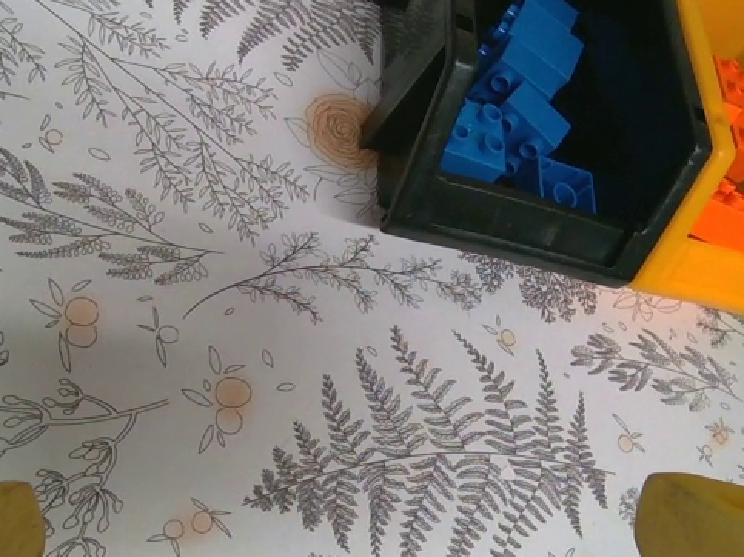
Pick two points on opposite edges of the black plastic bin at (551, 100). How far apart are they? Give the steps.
Real size ~ 12.8 cm
Edge pixels: (381, 100), (700, 100)
Size in the image = 700 - 381 = 319 px
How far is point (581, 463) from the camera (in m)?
0.256
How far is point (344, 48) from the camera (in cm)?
28.8
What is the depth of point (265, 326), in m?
0.224
